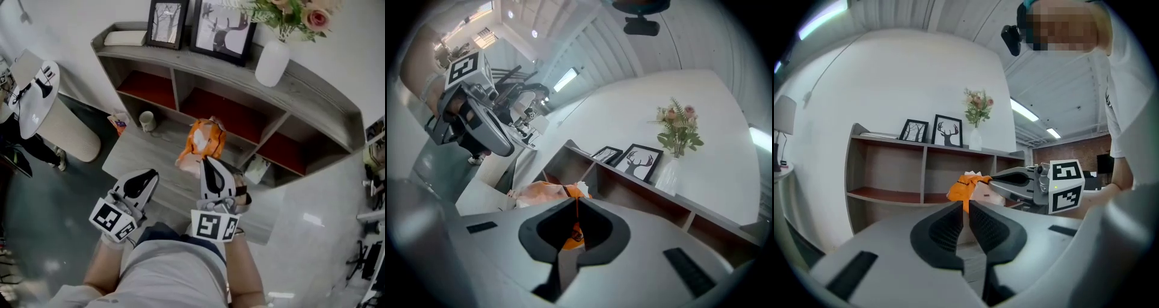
closest between the orange wrapper at (549,192) and pixel (521,161) ... The orange wrapper at (549,192).
dist pixel (548,139) to the orange wrapper at (549,192) ... 142.0 cm.
pixel (512,108) camera range ... 100.6 cm.
pixel (558,178) depth from viewpoint ... 61.4 cm.
